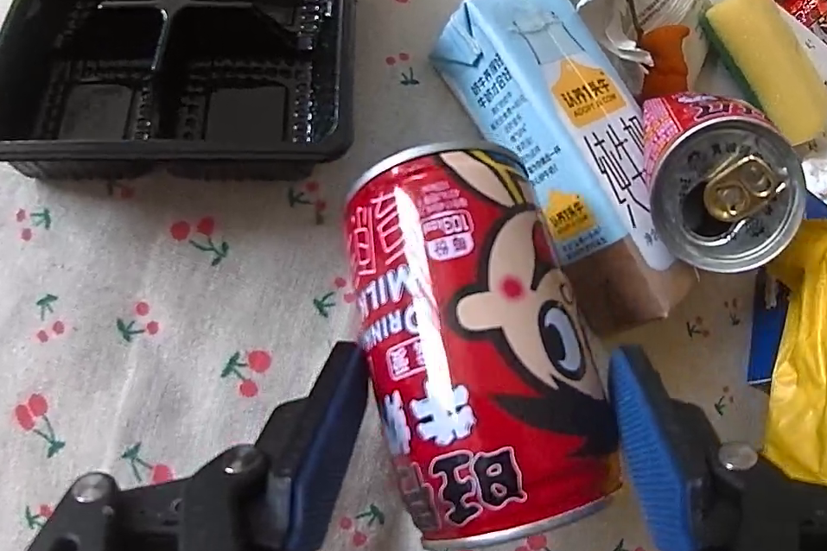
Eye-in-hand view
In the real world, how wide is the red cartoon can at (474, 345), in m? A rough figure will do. 0.05 metres
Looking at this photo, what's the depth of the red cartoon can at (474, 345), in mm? 99 millimetres
